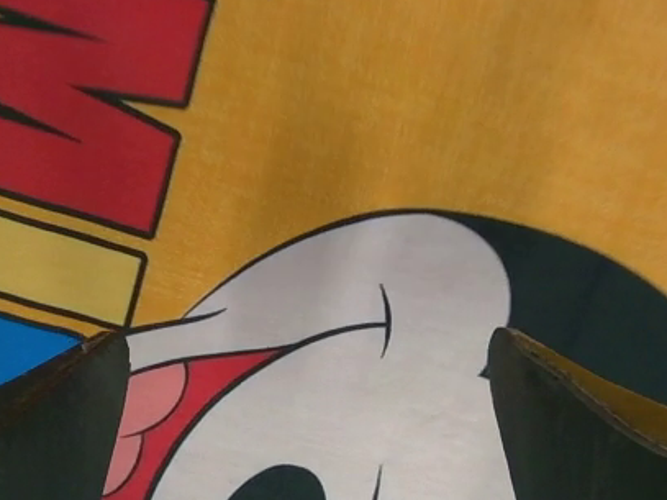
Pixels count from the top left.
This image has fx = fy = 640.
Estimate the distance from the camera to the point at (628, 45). 19.9 cm.
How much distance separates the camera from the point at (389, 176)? 19.8 cm.
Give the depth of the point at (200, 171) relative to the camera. 19.1 cm.
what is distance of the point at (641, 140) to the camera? 20.5 cm.
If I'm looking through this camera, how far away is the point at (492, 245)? 20.7 cm.
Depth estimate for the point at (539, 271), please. 21.1 cm.
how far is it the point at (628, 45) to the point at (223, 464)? 18.5 cm.
